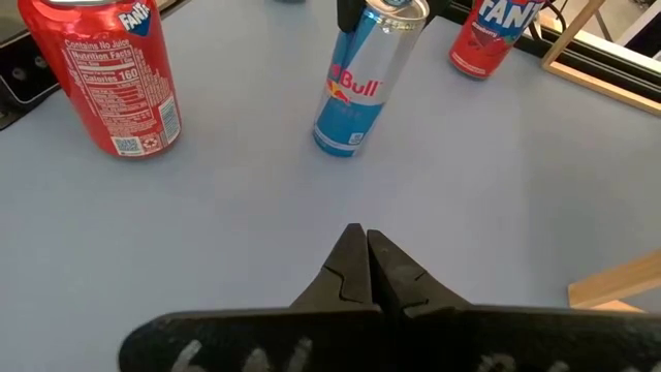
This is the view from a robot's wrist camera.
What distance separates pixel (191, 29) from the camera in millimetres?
360
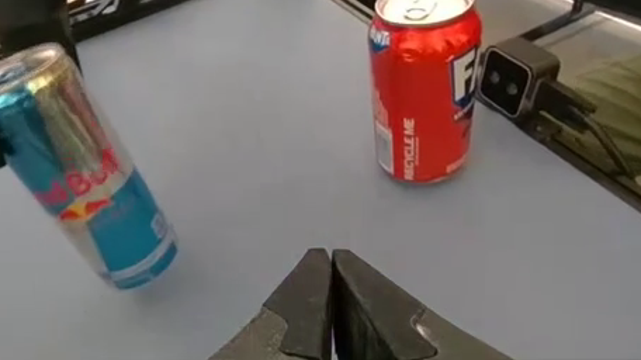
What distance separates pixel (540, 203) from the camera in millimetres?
306
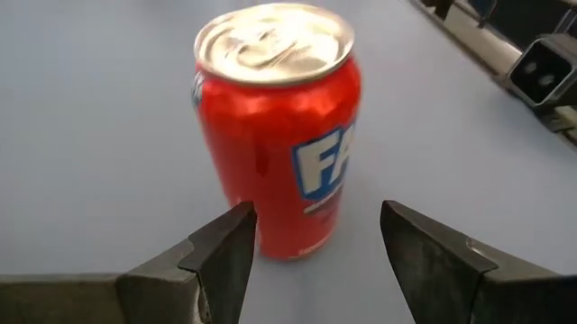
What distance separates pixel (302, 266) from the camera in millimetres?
172
